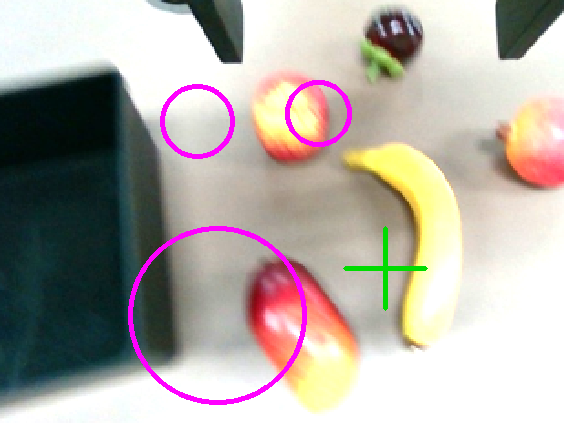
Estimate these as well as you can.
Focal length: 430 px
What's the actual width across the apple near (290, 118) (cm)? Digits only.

6.5

